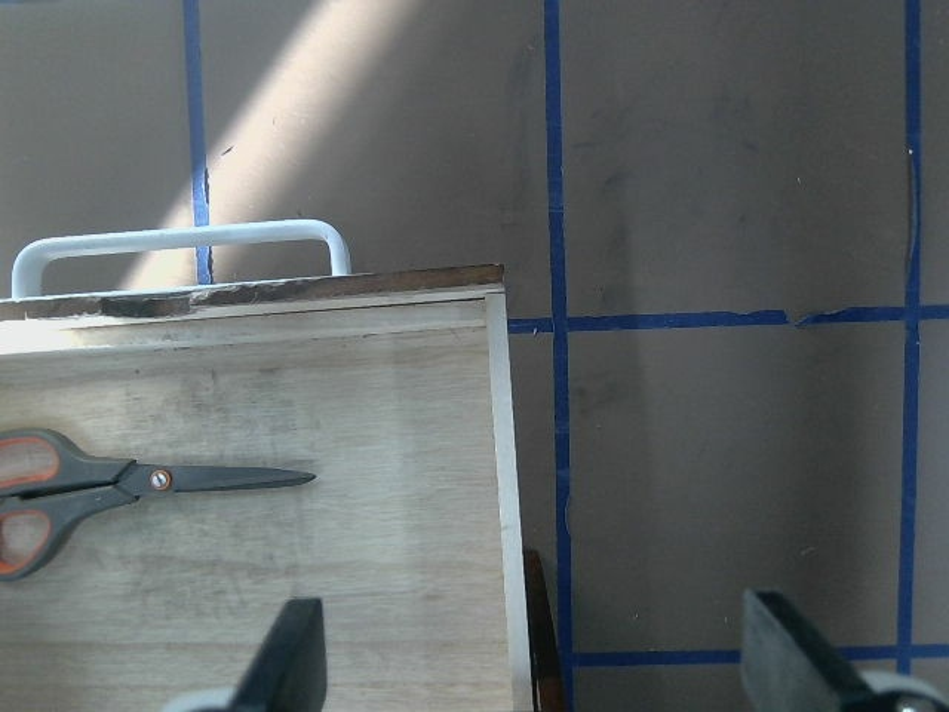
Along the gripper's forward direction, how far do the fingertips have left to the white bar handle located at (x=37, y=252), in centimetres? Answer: Approximately 18.0 centimetres
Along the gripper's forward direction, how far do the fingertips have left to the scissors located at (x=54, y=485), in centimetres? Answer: Approximately 19.1 centimetres
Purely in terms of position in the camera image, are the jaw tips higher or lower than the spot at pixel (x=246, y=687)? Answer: Higher
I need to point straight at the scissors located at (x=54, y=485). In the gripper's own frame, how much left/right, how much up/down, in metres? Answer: Left: 0.233 metres; down: 0.028 metres
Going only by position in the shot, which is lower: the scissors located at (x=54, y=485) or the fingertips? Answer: The fingertips
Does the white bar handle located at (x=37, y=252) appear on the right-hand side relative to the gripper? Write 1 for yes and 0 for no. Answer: 0
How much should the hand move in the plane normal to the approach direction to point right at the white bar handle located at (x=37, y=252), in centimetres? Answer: Left: 22.7 centimetres; up: 9.1 centimetres
